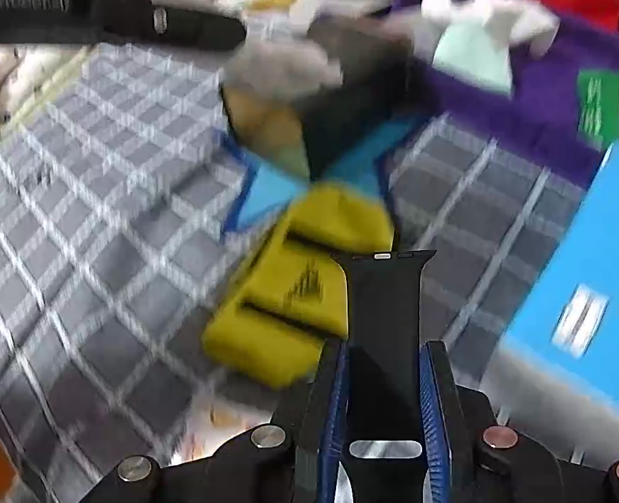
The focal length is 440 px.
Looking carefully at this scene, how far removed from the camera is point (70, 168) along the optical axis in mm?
335

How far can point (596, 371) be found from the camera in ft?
0.434

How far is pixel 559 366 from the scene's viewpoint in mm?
138

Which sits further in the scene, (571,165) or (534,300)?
(571,165)

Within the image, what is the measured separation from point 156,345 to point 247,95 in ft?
0.514

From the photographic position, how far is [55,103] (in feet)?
1.338

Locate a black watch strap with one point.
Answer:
[381, 313]

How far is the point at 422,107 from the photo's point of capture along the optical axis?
0.313m

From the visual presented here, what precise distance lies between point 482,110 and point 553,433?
214 millimetres

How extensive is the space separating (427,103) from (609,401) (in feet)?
0.824

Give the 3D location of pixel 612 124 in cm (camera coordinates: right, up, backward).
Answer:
(22.6, 9.7, -26.2)

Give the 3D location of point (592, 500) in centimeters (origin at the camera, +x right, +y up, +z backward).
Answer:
(4.9, -4.6, -5.7)

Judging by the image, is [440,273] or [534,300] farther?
[440,273]

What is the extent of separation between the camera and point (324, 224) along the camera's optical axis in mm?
234

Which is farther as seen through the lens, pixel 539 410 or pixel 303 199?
pixel 303 199

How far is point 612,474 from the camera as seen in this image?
5.8cm

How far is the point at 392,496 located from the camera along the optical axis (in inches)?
4.27

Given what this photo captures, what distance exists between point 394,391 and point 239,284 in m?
0.129
